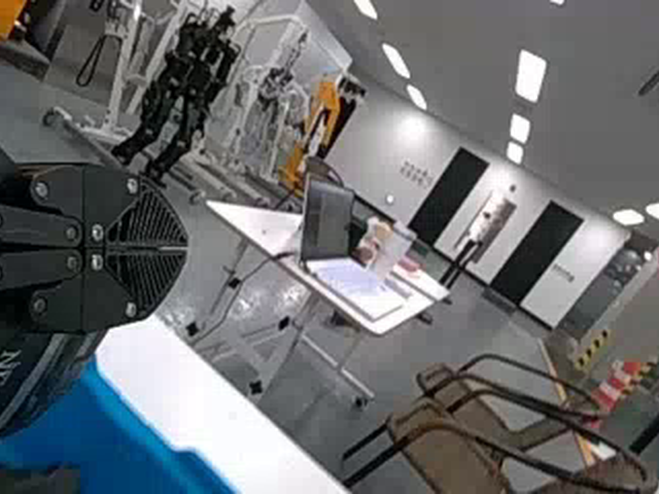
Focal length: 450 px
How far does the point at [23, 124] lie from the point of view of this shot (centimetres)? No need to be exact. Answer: about 312 cm
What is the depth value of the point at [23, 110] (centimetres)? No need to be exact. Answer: about 336 cm
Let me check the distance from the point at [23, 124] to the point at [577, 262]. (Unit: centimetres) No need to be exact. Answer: about 819 cm
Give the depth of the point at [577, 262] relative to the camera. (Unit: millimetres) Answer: about 7898 mm
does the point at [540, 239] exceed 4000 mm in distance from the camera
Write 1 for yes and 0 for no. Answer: 1
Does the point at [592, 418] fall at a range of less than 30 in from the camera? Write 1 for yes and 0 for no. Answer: 0
